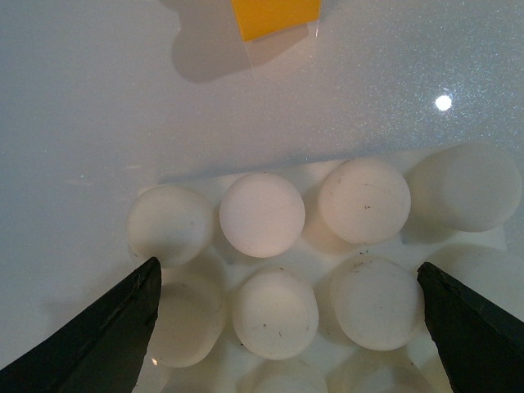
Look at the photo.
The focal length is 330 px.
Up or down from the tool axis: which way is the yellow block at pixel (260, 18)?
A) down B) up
B) up
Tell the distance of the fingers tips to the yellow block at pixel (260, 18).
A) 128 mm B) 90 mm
B) 90 mm
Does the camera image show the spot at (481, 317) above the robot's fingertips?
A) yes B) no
B) no
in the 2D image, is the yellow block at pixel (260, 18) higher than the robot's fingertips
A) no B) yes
B) yes
